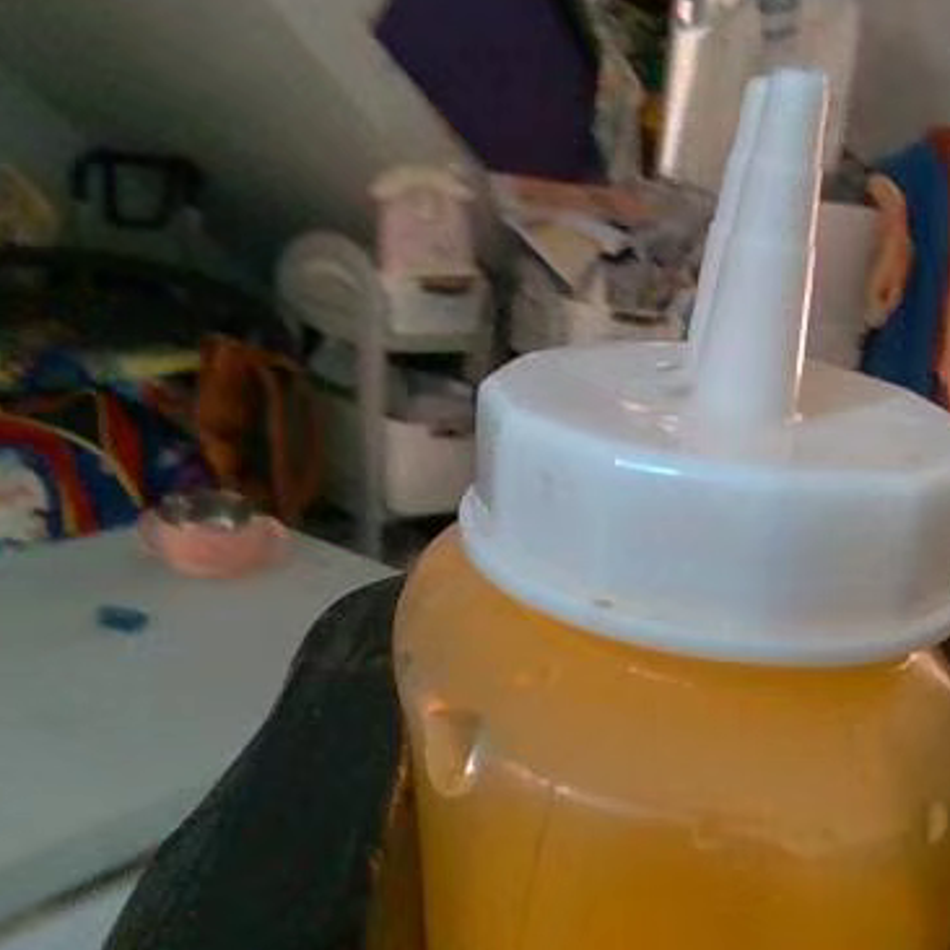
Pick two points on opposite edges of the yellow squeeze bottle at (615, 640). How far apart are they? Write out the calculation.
Physical size ≈ 3.4 cm
Endpoints: (397, 645), (945, 634)
Size in pixels = √((945 − 397)² + (645 − 634)²) = 548 px
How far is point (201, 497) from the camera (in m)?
1.182
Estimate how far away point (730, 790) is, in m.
0.059
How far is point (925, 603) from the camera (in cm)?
6.3
